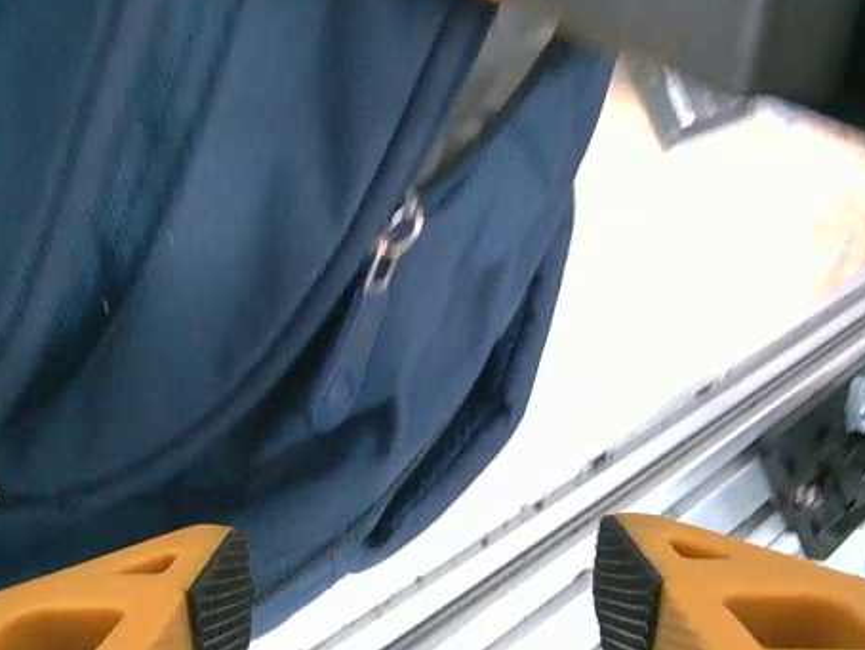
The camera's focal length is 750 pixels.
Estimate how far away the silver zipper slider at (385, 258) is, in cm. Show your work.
Physical span ≈ 2.0 cm
Endpoints: (366, 290), (420, 201)
Span in the image = √((420 - 366)² + (290 - 201)²) = 104 px
Depth = focal length · physical span / span in the image = 750 · 2.0 / 104 = 14.4 cm
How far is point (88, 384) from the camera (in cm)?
13.4
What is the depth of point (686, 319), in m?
0.381
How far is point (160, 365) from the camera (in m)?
0.133
